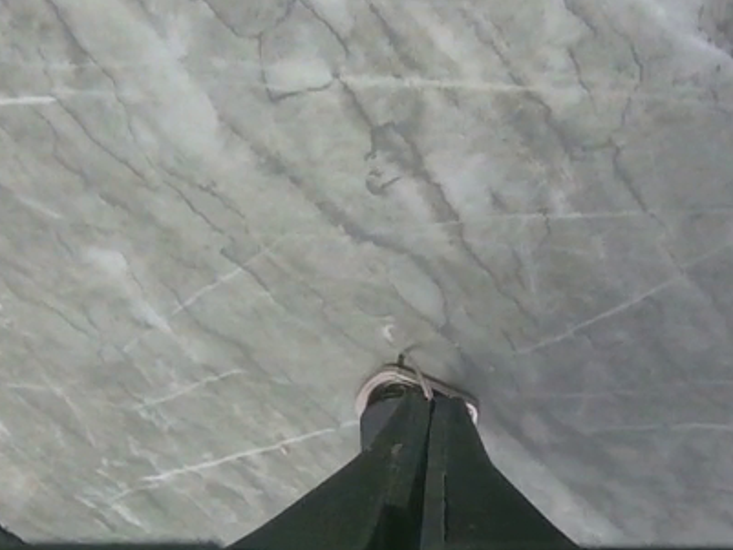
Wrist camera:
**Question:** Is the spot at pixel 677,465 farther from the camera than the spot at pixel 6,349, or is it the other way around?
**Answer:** the spot at pixel 6,349

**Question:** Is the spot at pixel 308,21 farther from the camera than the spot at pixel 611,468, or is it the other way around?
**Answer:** the spot at pixel 611,468

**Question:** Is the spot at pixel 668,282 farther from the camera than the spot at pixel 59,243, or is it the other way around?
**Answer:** the spot at pixel 59,243

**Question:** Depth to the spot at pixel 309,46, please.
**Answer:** 4.7 inches

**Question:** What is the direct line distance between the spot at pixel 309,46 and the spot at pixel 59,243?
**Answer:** 3.0 inches

